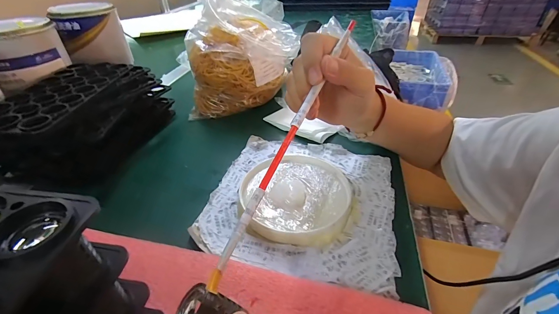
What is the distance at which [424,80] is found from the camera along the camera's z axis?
4.681 ft

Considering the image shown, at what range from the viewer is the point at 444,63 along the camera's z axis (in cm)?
146.4

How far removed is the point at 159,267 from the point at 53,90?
10.52 inches

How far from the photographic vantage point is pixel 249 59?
0.42 meters

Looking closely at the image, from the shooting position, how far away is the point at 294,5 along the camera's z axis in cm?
119.8

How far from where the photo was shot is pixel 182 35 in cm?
90.9

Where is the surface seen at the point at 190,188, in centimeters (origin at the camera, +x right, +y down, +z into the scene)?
(-10.9, 3.9, 33.8)

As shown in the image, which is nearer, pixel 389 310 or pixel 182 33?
pixel 389 310

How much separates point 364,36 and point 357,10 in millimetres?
414

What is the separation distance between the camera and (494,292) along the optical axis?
30.9 centimetres

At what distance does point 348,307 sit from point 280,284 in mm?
54

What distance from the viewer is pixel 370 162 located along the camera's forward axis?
1.177 ft

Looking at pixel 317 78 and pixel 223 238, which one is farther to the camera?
pixel 223 238

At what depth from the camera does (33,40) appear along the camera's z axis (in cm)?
37.5

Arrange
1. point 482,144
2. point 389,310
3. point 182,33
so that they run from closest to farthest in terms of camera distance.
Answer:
point 389,310
point 482,144
point 182,33

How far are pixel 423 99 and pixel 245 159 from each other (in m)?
1.17

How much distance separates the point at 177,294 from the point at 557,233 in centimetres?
32.9

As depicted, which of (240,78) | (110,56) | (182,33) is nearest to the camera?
(240,78)

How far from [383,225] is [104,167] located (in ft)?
1.07

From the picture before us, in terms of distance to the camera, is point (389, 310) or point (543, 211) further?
point (543, 211)

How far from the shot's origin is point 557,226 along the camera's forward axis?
0.795ft

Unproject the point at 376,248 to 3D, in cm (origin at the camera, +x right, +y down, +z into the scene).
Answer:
(9.1, 8.6, 25.9)

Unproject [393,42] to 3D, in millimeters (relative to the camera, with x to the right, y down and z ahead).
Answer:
(918, -925, 2226)
